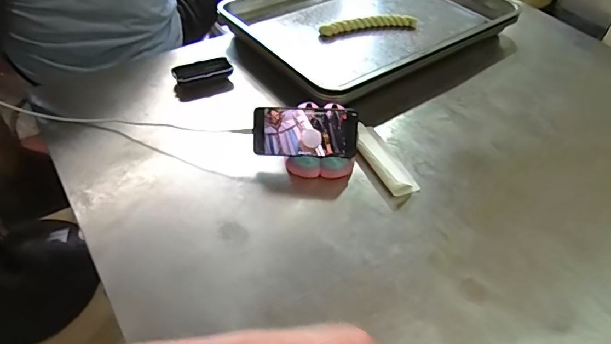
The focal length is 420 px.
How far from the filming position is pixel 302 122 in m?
0.639

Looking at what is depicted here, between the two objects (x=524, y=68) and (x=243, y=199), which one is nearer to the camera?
(x=243, y=199)

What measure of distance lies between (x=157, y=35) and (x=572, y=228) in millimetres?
909

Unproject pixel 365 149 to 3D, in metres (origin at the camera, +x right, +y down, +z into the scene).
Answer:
(0.096, -0.035, 0.667)

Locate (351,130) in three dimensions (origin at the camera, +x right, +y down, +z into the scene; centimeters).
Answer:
(7.0, -6.3, 63.9)

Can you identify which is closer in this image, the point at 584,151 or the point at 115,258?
the point at 115,258

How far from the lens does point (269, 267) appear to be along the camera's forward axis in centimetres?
55.2

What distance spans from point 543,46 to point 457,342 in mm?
746

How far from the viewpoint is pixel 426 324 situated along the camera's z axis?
1.646ft

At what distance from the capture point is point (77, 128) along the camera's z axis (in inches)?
27.68

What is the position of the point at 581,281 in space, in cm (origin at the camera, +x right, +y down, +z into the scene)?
(36.3, 14.5, 55.6)

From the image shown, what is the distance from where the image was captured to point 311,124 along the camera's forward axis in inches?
25.19

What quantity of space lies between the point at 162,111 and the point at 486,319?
1.979 feet

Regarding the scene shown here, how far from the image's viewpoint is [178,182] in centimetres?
63.4

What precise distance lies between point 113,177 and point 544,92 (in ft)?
2.603

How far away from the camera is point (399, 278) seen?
0.543m

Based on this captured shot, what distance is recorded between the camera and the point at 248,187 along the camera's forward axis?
637mm

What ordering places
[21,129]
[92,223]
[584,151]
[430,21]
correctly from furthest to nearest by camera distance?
1. [21,129]
2. [430,21]
3. [584,151]
4. [92,223]

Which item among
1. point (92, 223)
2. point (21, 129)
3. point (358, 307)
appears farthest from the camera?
point (21, 129)

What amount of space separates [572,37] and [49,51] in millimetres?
1147

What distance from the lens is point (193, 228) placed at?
0.580 metres

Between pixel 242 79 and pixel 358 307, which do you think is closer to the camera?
pixel 358 307

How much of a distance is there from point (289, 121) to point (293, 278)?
23.4 centimetres
